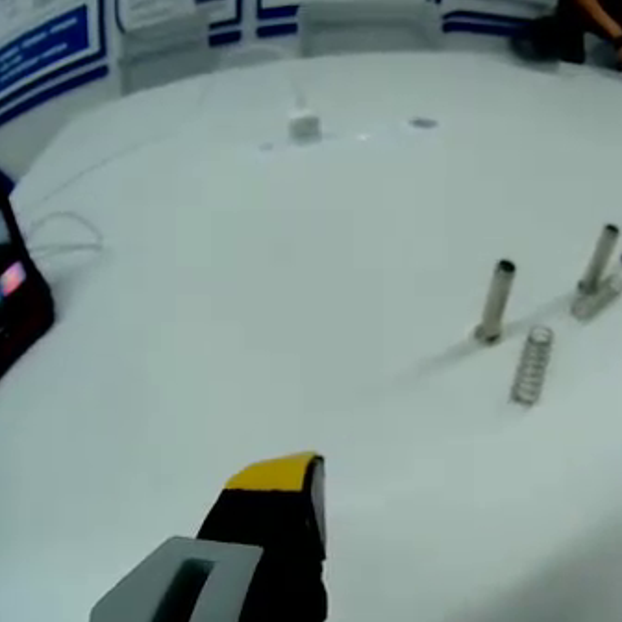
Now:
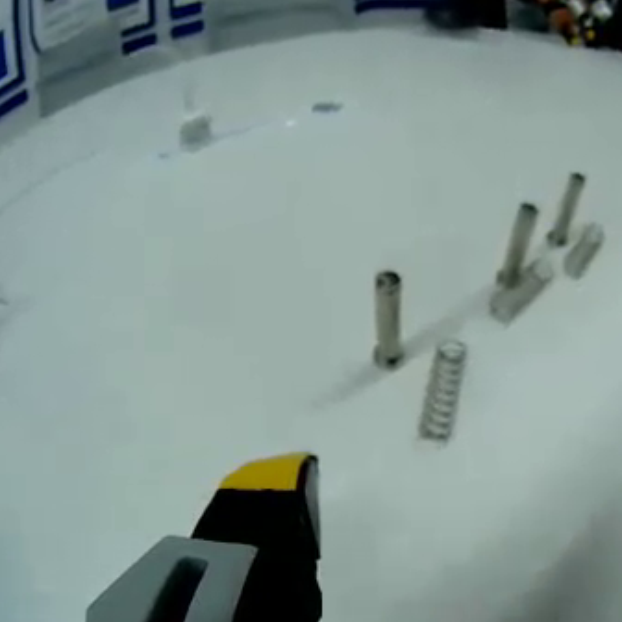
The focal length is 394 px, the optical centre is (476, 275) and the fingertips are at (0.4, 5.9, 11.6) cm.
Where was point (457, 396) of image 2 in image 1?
[544, 371]
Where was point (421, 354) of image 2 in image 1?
[513, 337]
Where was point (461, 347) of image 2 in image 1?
[549, 332]
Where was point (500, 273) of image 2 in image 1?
[581, 281]
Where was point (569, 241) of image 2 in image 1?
out of view
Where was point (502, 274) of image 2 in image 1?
[583, 283]
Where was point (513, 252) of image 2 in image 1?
[594, 265]
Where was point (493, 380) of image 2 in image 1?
[572, 364]
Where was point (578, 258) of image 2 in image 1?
out of view
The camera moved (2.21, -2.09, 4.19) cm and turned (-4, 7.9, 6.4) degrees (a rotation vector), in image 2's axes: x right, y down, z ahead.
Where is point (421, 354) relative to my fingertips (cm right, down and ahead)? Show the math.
In image 1: (513, 337)
Lens distortion: small
Without the rotation = (513, 337) rotated by (4, -7.9, -6.4) degrees = (464, 307)
Shift in y = 307 - 354 = -47 px
Pixels from centre = 307 - 275 = 32 px
Depth = (focal length × move down - pixels from centre × move ahead) / shift = (394 × (-2.09) - 32 × 4.19) / (-47) = (-823.46 - 134.08) / (-47) = -957.54 / (-47) = 20.4 cm
Right of the camera = (x - centre x) × depth / focal length = (421 - 476) × 20.4 / 394 = -2.8 cm
Down from the camera = (y - centre y) × depth / focal length = (354 - 275) × 20.4 / 394 = 4.1 cm
From the fingertips = (right, down, depth) - fingertips = (-2.8, 4.1, 20.4) - (0.4, 5.9, 11.6) = (-3.2, -1.8, 8.8) cm
Between the fingers? no
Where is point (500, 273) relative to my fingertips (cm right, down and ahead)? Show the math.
In image 1: (581, 281)
Lens distortion: small
Without the rotation = (581, 281) rotated by (4, -7.9, -6.4) degrees = (523, 245)
Shift in y = 245 - 273 = -28 px
Pixels from centre = 245 - 275 = -30 px
Depth = (focal length × move down - pixels from centre × move ahead) / shift = (394 × (-2.09) - (-30) × 4.19) / (-28) = (-823.46 - (-125.7)) / (-28) = -697.76 / (-28) = 24.9 cm
Right of the camera = (x - centre x) × depth / focal length = (500 - 476) × 24.9 / 394 = 1.5 cm
Down from the camera = (y - centre y) × depth / focal length = (273 - 275) × 24.9 / 394 = -0.1 cm
From the fingertips = (right, down, depth) - fingertips = (1.5, -0.1, 24.9) - (0.4, 5.9, 11.6) = (1.1, -6.0, 13.3) cm
Between the fingers? no
